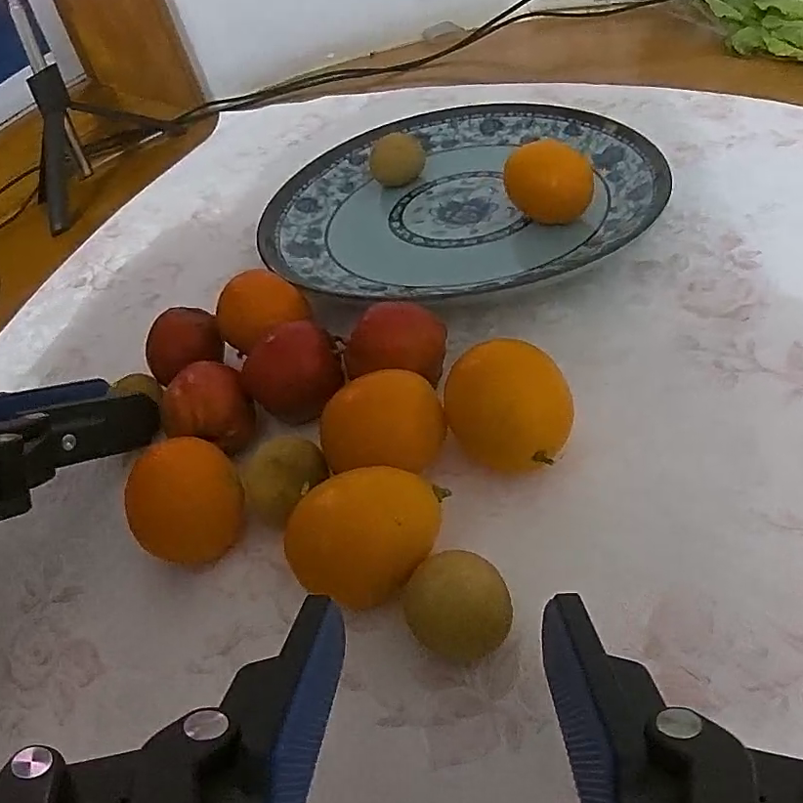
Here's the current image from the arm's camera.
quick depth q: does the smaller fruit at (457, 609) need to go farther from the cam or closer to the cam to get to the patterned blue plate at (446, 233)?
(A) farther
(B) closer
(A) farther
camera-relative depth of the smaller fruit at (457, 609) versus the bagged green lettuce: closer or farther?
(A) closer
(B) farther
(A) closer
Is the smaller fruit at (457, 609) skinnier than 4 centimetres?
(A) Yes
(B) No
(A) Yes
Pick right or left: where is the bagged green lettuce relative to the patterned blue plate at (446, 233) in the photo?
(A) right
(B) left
(A) right
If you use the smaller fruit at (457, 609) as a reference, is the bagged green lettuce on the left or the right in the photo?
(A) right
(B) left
(A) right
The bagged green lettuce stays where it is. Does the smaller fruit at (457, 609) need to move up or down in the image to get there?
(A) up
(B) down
(A) up
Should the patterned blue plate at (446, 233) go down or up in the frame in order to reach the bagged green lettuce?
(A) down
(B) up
(B) up
